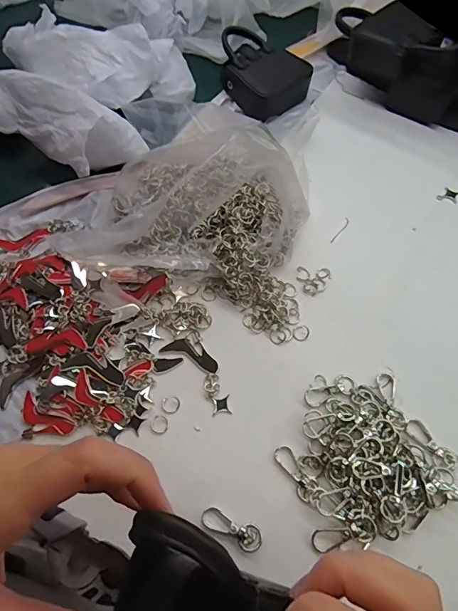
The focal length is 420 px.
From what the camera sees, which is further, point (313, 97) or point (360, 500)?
point (313, 97)

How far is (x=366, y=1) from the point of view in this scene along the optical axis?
0.50 m

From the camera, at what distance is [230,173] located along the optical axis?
36.6 cm

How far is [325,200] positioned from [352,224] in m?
0.04

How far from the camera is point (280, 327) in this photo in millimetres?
327

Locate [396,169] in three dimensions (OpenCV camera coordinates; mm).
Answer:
(165, -133, 412)

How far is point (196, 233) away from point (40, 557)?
0.808 feet

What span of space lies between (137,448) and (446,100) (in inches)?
16.71

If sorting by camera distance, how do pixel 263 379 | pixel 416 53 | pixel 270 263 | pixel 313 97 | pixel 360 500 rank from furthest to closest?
pixel 313 97
pixel 416 53
pixel 270 263
pixel 263 379
pixel 360 500

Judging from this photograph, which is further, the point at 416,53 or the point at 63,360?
the point at 416,53

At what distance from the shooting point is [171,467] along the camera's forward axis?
284 millimetres

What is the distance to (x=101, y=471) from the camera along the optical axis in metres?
0.16

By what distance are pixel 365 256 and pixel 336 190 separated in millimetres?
76

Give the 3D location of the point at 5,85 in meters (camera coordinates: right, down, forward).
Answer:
(-0.202, -0.198, 0.377)

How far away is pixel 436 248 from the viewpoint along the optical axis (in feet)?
1.21

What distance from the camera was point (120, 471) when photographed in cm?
16.8

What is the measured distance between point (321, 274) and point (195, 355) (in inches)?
4.93

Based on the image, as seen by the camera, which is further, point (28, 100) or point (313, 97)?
point (313, 97)

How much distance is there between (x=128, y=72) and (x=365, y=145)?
0.25 metres

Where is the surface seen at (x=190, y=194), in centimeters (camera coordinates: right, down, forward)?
(-3.2, -9.3, 35.0)

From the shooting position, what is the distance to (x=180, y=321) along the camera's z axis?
1.083 feet

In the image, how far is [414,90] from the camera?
418 mm

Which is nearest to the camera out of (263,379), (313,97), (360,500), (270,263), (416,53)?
(360,500)
